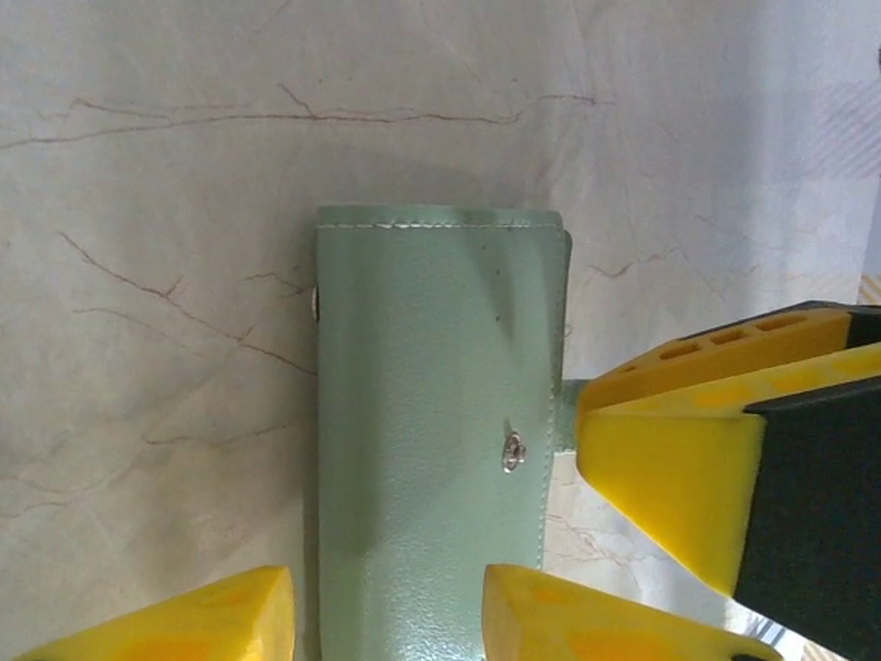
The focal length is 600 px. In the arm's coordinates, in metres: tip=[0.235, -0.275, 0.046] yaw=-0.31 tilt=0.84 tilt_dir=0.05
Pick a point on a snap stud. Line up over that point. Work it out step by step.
Snap stud: pixel (514, 448)
Spot straight below the gripper: (279, 542)
Gap right in the image ≈ 0.050 m
Gap up in the image ≈ 0.010 m
Image right, in the arm's axes = (cos(yaw), sin(yaw)) = (cos(-0.31), sin(-0.31)) = (0.952, -0.305)
Image up, in the arm's axes = (-sin(yaw), cos(yaw)) = (0.305, 0.952)
Move = gap right × image right + gap up × image up = 0.050 × (0.952, -0.305) + 0.010 × (0.305, 0.952) = (0.051, -0.006) m
New position = tip + move = (0.235, -0.275) + (0.051, -0.006) = (0.286, -0.281) m
Distance to move = √(0.051² + (-0.006)²) = 0.051 m
Already lined up (within 0.02 m)? 0.051 ≥ 0.02, so no
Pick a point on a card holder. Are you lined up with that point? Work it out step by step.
Card holder: pixel (422, 399)
Spot straight below the gripper: (279, 542)
Gap right in the image ≈ 0.022 m
Gap up in the image ≈ 0.026 m
Image right, in the arm's axes = (cos(yaw), sin(yaw)) = (cos(-0.31), sin(-0.31)) = (0.952, -0.305)
Image up, in the arm's axes = (-sin(yaw), cos(yaw)) = (0.305, 0.952)
Move = gap right × image right + gap up × image up = 0.022 × (0.952, -0.305) + 0.026 × (0.305, 0.952) = (0.029, 0.018) m
New position = tip + move = (0.235, -0.275) + (0.029, 0.018) = (0.264, -0.257) m
Distance to move = √(0.029² + 0.018²) = 0.034 m
Lined up (within 0.02 m)? 0.034 ≥ 0.02, so no
